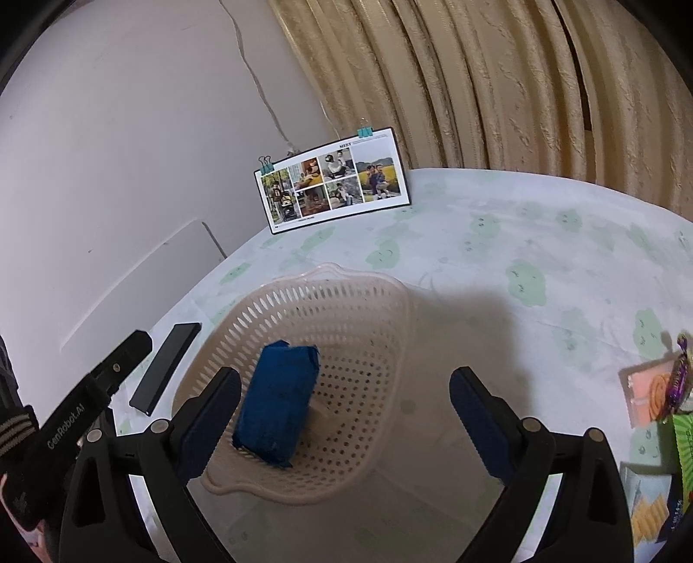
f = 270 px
Operator: Is pixel <357, 337> nearer to the camera than pixel <254, 92>, or the other way round?
Robot: Pixel <357, 337>
Operator: The basket at <368, 303> closer than pixel <472, 163>?
Robot: Yes
Operator: For this image, determine the depth of pixel <208, 257>. In centimeters, please.
Robot: 90.5 cm
Operator: What distance is pixel <365, 94> from the camera at (centimeters)?
Robot: 84.7 cm
Operator: Which has the larger distance to the camera, pixel <571, 263> or pixel <480, 504>?
Robot: Pixel <571, 263>
